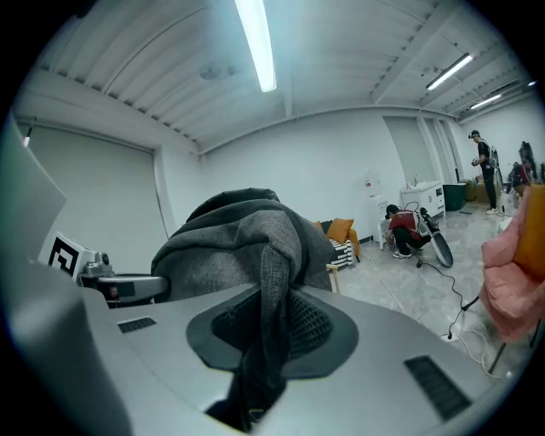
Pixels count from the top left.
Prompt: At what distance from the camera does pixel (197, 134) appear, in meters? Tell me briefly.
Response: Estimated at 2.32 metres.

Prompt: Can you tell how far pixel (367, 137) is from the camera, in meters? Tell me briefly.
Response: Around 2.43 metres.

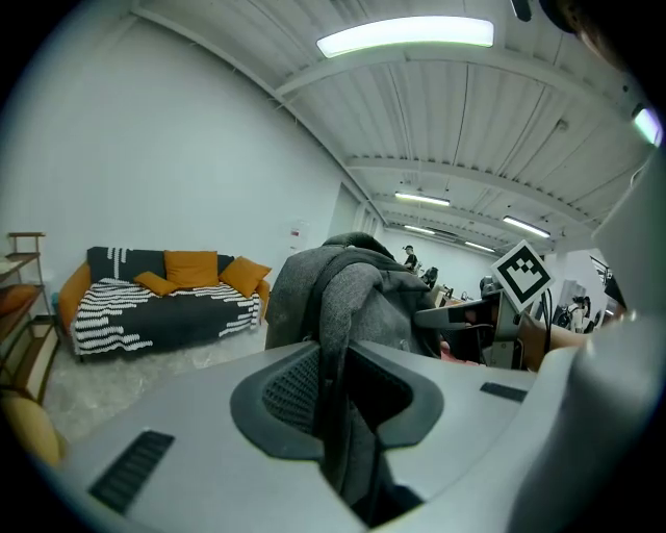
Prompt: At what distance from the camera does pixel (200, 325) appear, in meters? Tell me briefly.
Response: Estimated at 1.11 metres.

Prompt: Can you tell how far pixel (299, 206) is from the camera, in meters? Tell me briefly.
Response: Around 2.93 metres.

